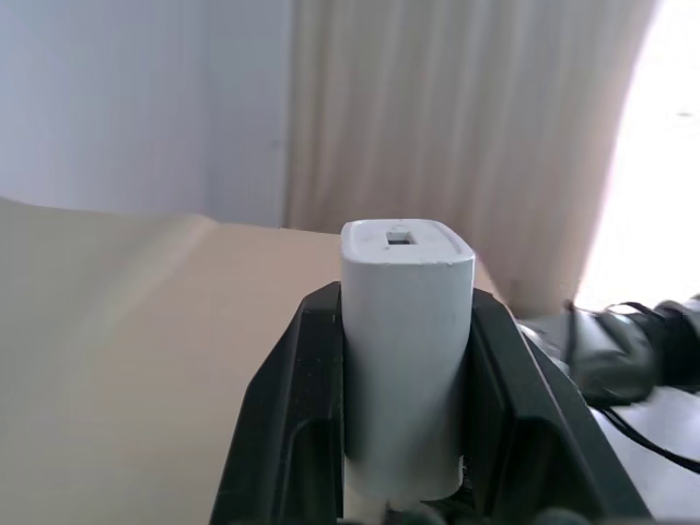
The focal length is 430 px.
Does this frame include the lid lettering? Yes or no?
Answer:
no
